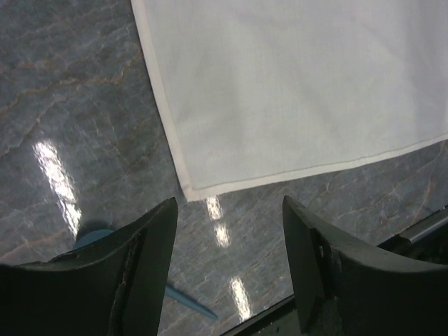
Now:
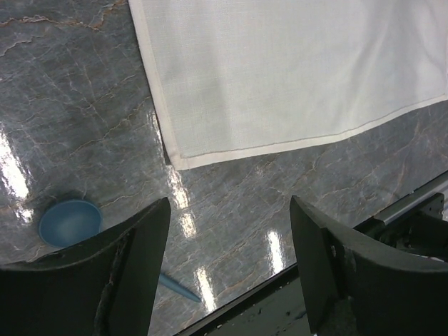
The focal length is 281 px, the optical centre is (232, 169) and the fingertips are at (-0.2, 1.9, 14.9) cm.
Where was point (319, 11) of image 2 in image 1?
[327, 47]
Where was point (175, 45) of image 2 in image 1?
[186, 89]
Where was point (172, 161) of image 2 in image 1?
[185, 193]
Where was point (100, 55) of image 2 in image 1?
[121, 104]
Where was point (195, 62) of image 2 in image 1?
[205, 103]
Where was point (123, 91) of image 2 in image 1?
[141, 133]
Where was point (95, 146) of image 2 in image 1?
[119, 182]
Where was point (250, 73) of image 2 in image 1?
[258, 108]
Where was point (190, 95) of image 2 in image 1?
[201, 133]
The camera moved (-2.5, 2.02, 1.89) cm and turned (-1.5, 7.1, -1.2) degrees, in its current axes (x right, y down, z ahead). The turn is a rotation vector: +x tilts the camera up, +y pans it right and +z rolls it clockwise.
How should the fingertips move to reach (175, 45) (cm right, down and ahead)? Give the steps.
In image 1: (186, 89)
Lens distortion: small
With the camera's turn undone = (186, 89) rotated by (1.5, -7.1, 1.2) degrees = (151, 77)
Parallax in y = 77 - 45 = 32 px
Pixels from centre = 77 - 169 = -92 px
Depth = (focal length * move down - pixels from centre * move ahead) / parallax = (281 * 2.02 - (-92) * 1.89) / 32 = (567.62 - (-173.88)) / 32 = 741.5 / 32 = 23.2 cm
Right of the camera ~ -4.8 cm
Down from the camera ~ -10.4 cm
Offset = (right, down, depth) - fingertips = (-4.8, -10.4, 23.2) - (-0.2, 1.9, 14.9) = (-4.6, -12.3, 8.3) cm
Between the fingers? no
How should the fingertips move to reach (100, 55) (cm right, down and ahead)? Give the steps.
In image 1: (121, 104)
Lens distortion: small
With the camera's turn undone = (121, 104) rotated by (1.5, -7.1, 1.2) degrees = (79, 89)
Parallax in y = 89 - 55 = 34 px
Pixels from centre = 89 - 169 = -80 px
Depth = (focal length * move down - pixels from centre * move ahead) / parallax = (281 * 2.02 - (-80) * 1.89) / 34 = (567.62 - (-151.2)) / 34 = 718.82 / 34 = 21.1 cm
Right of the camera ~ -10.0 cm
Down from the camera ~ -8.7 cm
Offset = (right, down, depth) - fingertips = (-10.0, -8.7, 21.1) - (-0.2, 1.9, 14.9) = (-9.8, -10.6, 6.2) cm
Between the fingers? no
